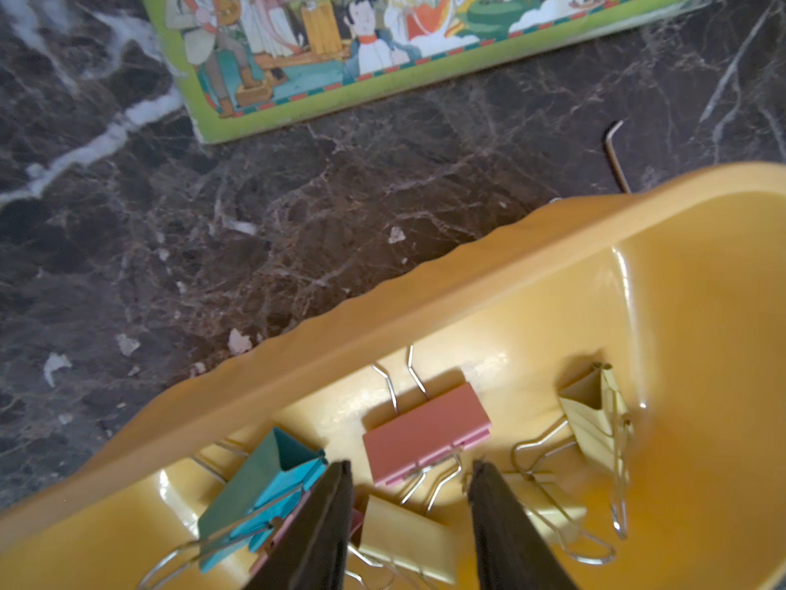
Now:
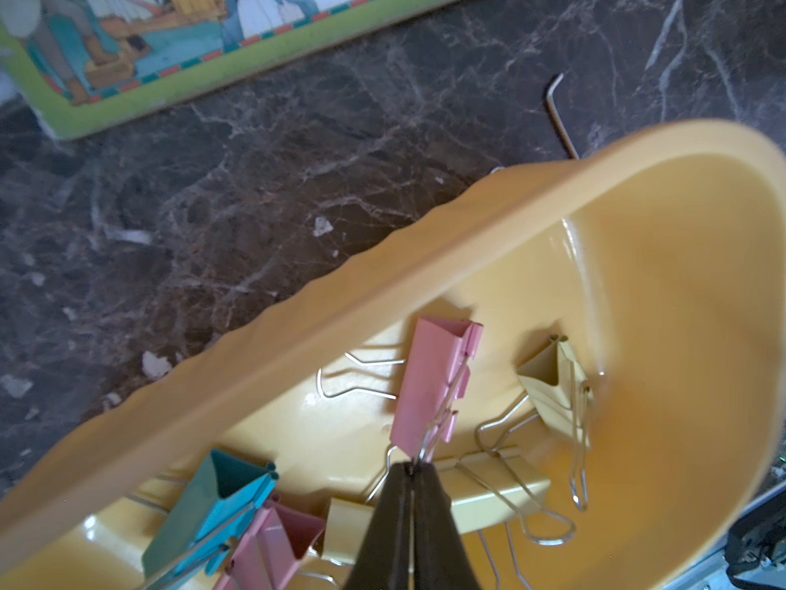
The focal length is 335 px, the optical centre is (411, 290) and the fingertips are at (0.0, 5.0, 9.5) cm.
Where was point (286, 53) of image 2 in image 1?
[390, 88]
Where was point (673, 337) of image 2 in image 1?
[722, 372]
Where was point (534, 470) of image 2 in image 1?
[570, 497]
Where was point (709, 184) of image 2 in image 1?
[762, 221]
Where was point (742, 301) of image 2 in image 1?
out of view
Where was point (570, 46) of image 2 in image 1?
[630, 97]
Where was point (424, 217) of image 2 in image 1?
[487, 235]
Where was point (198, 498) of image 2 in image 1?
[256, 472]
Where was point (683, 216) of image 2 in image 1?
[735, 251]
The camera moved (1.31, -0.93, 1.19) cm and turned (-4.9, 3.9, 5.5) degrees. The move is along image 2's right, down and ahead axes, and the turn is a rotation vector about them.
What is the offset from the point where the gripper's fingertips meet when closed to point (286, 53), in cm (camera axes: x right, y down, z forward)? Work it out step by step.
Match in image 1: (390, 88)
Lens distortion: small
Corrected for the turn = (390, 88) rotated by (4.9, -3.9, -5.5) degrees = (343, 49)
Shift in x = 343 - 286 = 57 px
Pixels from centre = 343 - 411 = -68 px
Depth = (focal length * move right - pixels from centre * move ahead) / shift = (335 * 1.31 - (-68) * 1.19) / 57 = (438.85 - (-80.92)) / 57 = 519.77 / 57 = 9.1 cm
Right of the camera ~ -3.4 cm
Down from the camera ~ -6.0 cm
From the fingertips = (right, down, depth) - fingertips = (-3.4, -6.0, 9.1) - (0.0, 5.0, 9.5) = (-3.4, -11.0, -0.4) cm
Between the fingers? no
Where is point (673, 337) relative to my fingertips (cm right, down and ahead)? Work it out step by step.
Match in image 1: (722, 372)
Lens distortion: small, but non-square pixels can throw off triangulation
Estimated depth ~ 12.6 cm
Right of the camera = (x - centre x) * depth / focal length = (673 - 411) * 12.6 / 335 = 9.9 cm
Down from the camera = (y - centre y) * depth / focal length = (337 - 290) * 12.6 / 335 = 1.8 cm
From the fingertips = (right, down, depth) - fingertips = (9.9, 1.8, 12.6) - (0.0, 5.0, 9.5) = (9.9, -3.2, 3.1) cm
Between the fingers? no
